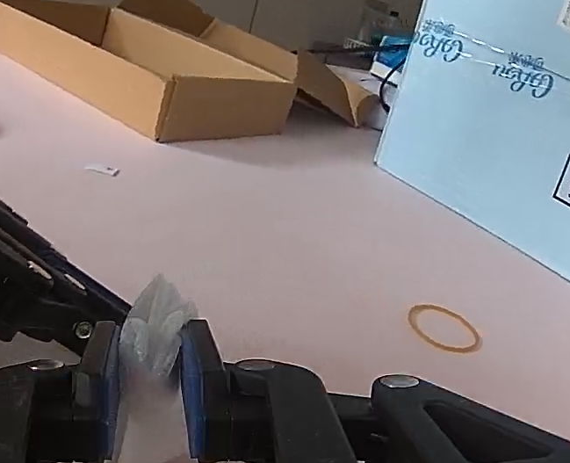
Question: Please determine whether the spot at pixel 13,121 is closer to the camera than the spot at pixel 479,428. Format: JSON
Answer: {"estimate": false}

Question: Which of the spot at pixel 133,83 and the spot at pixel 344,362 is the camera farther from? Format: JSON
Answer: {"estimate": "spot at pixel 133,83"}

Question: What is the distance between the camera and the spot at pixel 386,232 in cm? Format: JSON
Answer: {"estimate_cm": 45.7}

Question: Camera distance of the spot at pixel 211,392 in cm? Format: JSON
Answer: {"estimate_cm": 10.2}

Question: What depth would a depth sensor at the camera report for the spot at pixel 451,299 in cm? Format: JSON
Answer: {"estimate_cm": 38.9}

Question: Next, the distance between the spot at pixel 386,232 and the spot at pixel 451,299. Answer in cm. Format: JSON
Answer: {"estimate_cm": 8.5}

